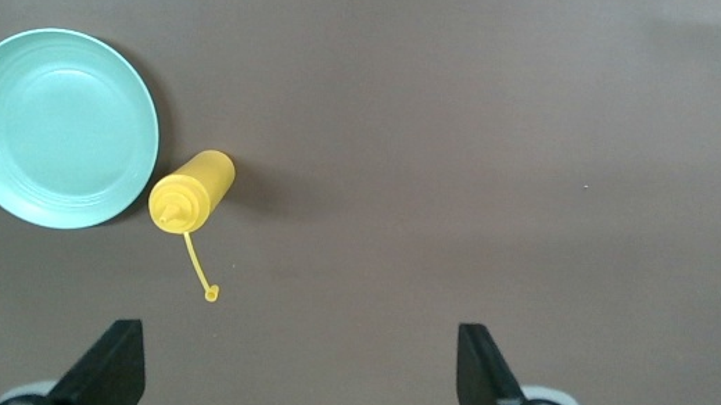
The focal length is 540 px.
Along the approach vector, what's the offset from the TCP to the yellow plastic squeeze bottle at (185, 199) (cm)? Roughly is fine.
About 25 cm
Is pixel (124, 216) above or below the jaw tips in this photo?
Above
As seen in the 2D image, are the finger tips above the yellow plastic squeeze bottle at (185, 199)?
No
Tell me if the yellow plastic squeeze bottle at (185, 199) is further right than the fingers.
No
